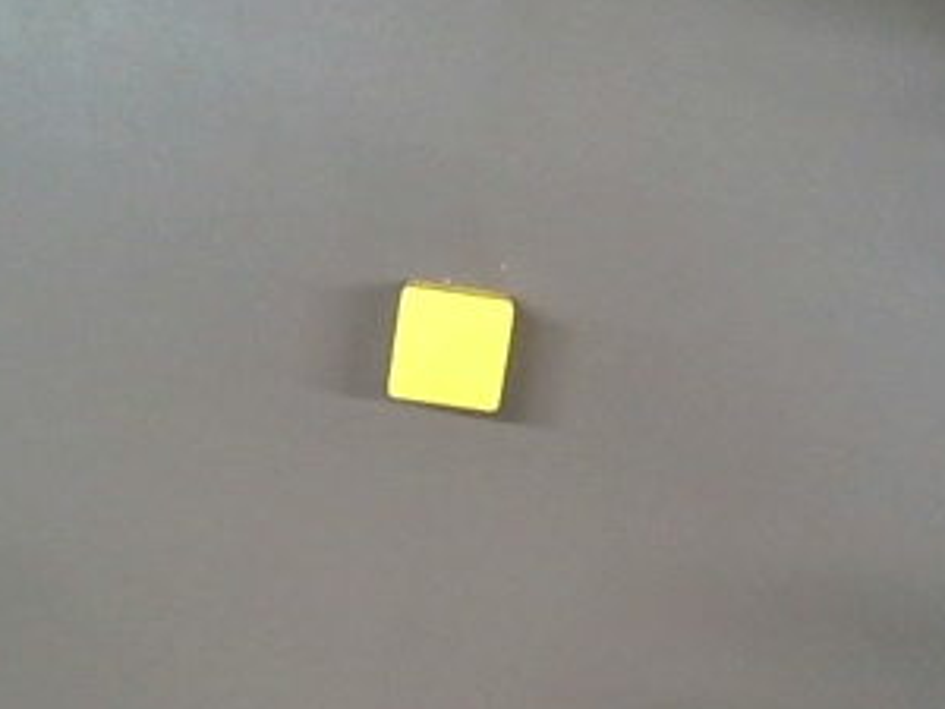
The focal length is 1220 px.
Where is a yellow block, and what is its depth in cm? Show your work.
Position in the image: (452, 341)
Opposite edges: (442, 403), (460, 288)
Size in pixels = sqrt((460 - 442)^2 + (403 - 288)^2) = 116 px
Physical size: about 5.2 cm
Distance = focal length * physical size / size in pixels = 1220 * 5.2 / 116 = 54.7 cm
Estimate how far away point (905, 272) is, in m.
0.574
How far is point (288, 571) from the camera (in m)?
0.613
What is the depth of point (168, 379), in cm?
59.4
